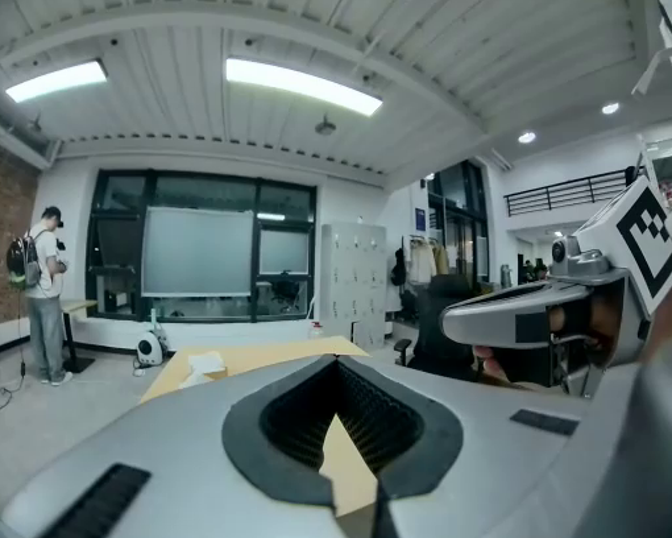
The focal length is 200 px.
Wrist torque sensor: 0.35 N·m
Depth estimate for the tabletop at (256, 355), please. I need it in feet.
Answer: 3.0 feet
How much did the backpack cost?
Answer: Can't tell from the photo.
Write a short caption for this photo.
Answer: Gripper view of a workshop-style room
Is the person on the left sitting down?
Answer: No, they're standing.
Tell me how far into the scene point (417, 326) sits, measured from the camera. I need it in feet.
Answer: 9.6 feet
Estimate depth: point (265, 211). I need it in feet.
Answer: 9.3 feet
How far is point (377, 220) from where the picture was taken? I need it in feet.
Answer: 10.8 feet
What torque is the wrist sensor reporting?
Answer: 0.35 N·m
